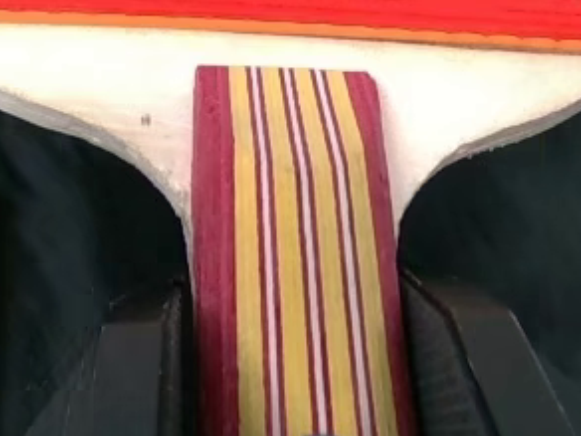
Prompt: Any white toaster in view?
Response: no

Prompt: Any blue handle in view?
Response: no

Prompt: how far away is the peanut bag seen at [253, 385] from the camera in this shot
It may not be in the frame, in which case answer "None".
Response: None

